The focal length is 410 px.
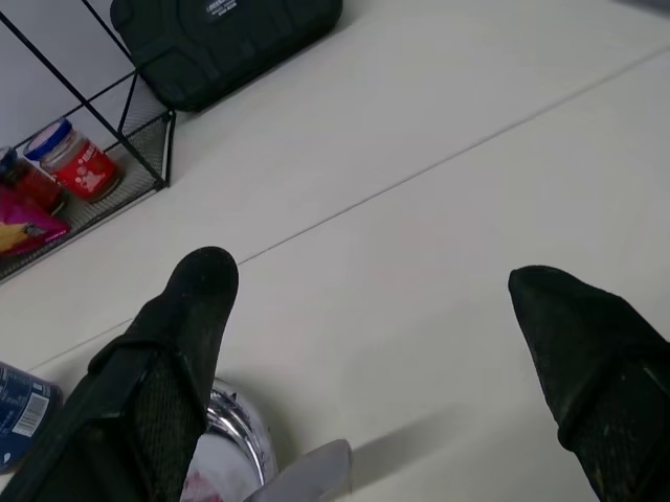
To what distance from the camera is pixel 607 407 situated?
0.068m

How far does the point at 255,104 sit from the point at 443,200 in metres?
0.285

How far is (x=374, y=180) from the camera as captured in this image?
0.927ft

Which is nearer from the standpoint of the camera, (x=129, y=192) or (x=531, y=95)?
(x=531, y=95)

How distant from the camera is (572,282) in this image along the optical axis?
8.7cm

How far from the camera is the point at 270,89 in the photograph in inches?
17.98

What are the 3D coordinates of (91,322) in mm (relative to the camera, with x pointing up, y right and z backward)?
(-54, -188, -324)

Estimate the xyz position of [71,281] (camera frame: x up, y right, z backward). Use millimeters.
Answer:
(-26, -241, -383)

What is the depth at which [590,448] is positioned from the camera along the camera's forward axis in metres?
0.072

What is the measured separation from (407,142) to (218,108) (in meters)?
0.290

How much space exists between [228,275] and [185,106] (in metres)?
0.454

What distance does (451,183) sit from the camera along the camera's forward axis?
24.8 cm

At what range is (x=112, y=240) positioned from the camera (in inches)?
15.75

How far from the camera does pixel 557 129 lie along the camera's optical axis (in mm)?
238

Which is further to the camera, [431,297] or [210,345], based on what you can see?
[431,297]

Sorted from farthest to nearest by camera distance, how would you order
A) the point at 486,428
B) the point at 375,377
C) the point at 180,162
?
the point at 180,162 > the point at 375,377 > the point at 486,428

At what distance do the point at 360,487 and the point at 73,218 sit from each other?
45.7 centimetres

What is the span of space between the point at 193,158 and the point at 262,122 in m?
0.085

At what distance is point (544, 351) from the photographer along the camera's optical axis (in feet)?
0.284

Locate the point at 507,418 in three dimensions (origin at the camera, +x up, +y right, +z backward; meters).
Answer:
(-0.062, 0.066, -0.155)

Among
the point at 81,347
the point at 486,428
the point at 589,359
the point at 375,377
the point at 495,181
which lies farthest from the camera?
the point at 81,347

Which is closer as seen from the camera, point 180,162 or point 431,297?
point 431,297

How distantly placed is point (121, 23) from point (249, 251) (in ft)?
1.091
